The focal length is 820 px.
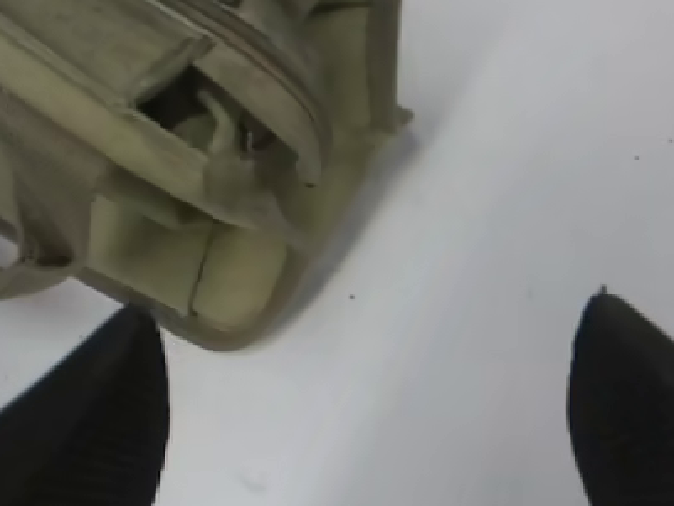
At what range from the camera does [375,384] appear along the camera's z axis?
0.369 meters

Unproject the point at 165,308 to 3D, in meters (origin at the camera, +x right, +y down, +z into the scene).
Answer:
(-0.076, 0.024, 0.372)

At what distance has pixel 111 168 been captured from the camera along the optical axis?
0.225 meters

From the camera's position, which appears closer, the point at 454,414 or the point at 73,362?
the point at 73,362

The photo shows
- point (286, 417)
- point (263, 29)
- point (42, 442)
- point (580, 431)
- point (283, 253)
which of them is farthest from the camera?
point (286, 417)

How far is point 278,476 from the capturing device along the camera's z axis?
1.178ft

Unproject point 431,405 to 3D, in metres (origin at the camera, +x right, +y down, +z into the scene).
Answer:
(0.041, 0.067, 0.366)

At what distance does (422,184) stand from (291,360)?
0.346 ft

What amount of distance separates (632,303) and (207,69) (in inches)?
9.54

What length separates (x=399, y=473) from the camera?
0.358 metres

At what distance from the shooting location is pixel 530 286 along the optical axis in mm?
381

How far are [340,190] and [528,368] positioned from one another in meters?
0.116

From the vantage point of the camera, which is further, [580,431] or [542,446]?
[542,446]

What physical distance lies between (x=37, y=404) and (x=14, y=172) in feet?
0.581

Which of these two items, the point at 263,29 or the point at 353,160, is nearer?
the point at 263,29

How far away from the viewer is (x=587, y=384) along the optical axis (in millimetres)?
113

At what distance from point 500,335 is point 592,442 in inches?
10.48

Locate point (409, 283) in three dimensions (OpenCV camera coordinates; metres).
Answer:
(0.034, 0.014, 0.384)

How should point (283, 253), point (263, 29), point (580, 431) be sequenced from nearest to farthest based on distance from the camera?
point (580, 431) → point (263, 29) → point (283, 253)

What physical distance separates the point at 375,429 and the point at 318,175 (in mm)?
136

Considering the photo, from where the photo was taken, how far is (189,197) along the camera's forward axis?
217mm

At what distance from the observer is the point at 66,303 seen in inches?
15.17

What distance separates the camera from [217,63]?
225 mm
